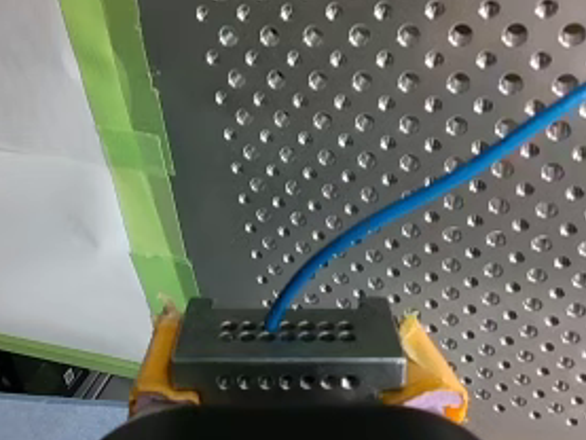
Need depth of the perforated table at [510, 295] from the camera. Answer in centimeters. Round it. 33 cm
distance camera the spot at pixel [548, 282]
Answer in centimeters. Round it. 32 cm
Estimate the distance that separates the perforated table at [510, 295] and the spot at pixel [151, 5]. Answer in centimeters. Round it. 22 cm
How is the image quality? Fairly clear and well lit, slightly soft.
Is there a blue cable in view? Yes, a blue cable runs across the picture.
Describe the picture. A blue cable leads to a dark gripper with orange-yellow sides, above a metal surface full of holes, with green tape and a white area to the left.
